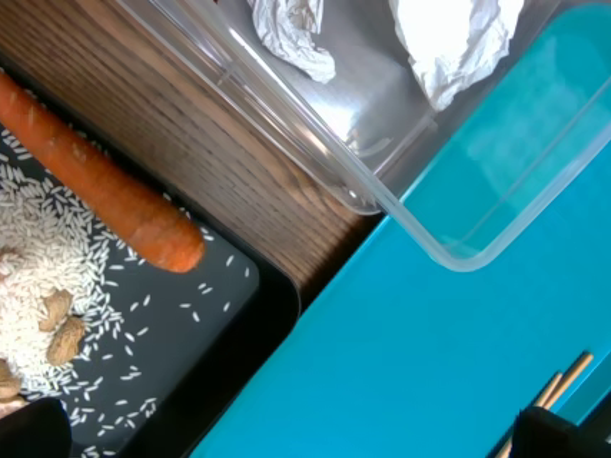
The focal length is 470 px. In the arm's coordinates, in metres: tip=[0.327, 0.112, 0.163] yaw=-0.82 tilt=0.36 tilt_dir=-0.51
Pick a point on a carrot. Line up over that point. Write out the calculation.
Carrot: at (129, 206)
Spot straight below the gripper: (189, 232)
Gap right in the image ≈ -0.025 m
Gap up in the image ≈ 0.014 m
Image right, in the arm's axes = (cos(yaw), sin(yaw)) = (cos(-0.82), sin(-0.82)) = (0.682, -0.731)
Image up, in the arm's axes = (-sin(yaw), cos(yaw)) = (0.731, 0.682)
Move = gap right · image right + gap up · image up = -0.025 · (0.682, -0.731) + 0.014 · (0.731, 0.682) = (-0.007, 0.028) m
New position = tip + move = (0.327, 0.112) + (-0.007, 0.028) = (0.320, 0.140) m
Length of the move = √((-0.007)² + 0.028²) = 0.029 m
Lined up before moving (within 0.02 m)? 0.029 ≥ 0.02, so no
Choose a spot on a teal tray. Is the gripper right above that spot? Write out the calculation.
Teal tray: at (362, 428)
Spot straight below the gripper: (189, 232)
Gap right in the image ≈ 0.119 m
Gap up in the image ≈ -0.169 m
Image right, in the arm's axes = (cos(yaw), sin(yaw)) = (cos(-0.82), sin(-0.82)) = (0.682, -0.731)
Image up, in the arm's axes = (-sin(yaw), cos(yaw)) = (0.731, 0.682)
Move = gap right · image right + gap up · image up = 0.119 · (0.682, -0.731) + (-0.169) · (0.731, 0.682) = (-0.042, -0.202) m
New position = tip + move = (0.327, 0.112) + (-0.042, -0.202) = (0.285, -0.090) m
Length of the move = √((-0.042)² + (-0.202)²) = 0.206 m
Lined up (within 0.02 m)? 0.206 ≥ 0.02, so no
